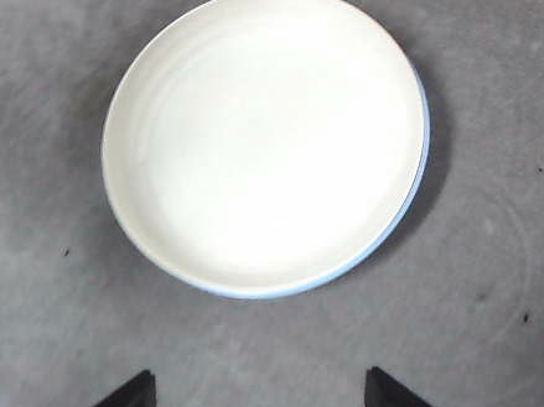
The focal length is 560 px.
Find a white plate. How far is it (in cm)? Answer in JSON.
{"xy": [265, 137], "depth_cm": 37.2}
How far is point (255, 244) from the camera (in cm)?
35.3
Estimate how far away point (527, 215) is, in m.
0.32
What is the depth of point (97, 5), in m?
0.46
